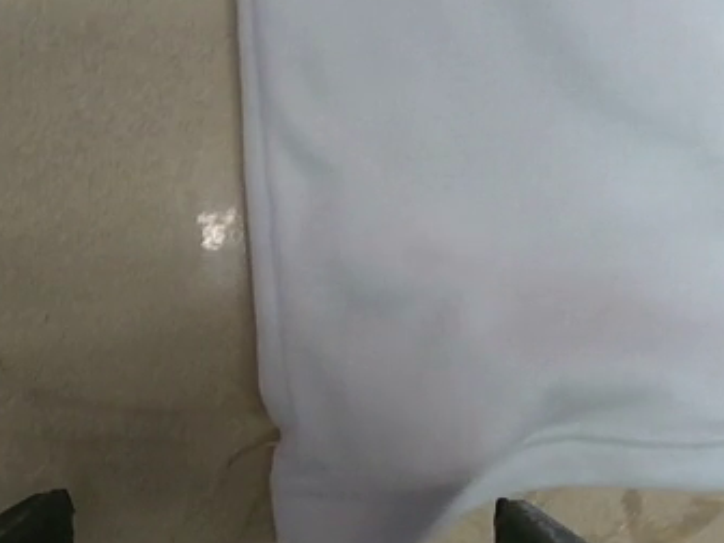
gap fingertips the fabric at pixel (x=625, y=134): 9.3 cm.
